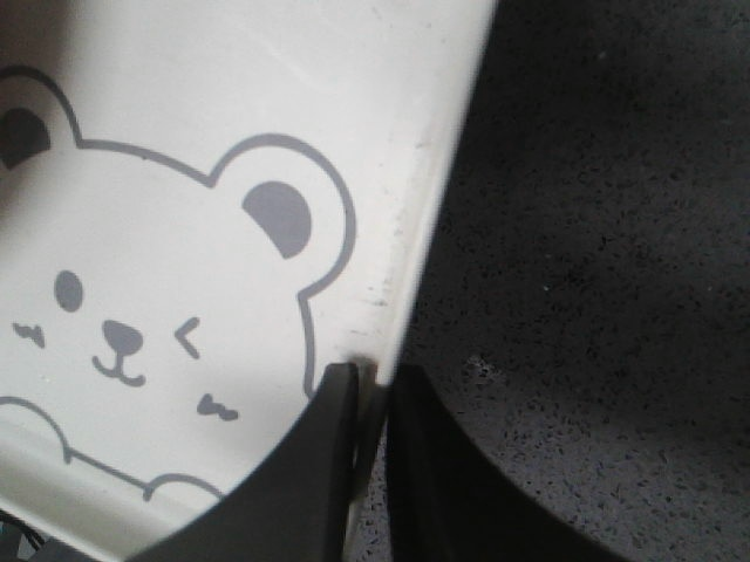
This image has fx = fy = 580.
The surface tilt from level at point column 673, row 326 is 0 degrees.
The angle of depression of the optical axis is 69 degrees.
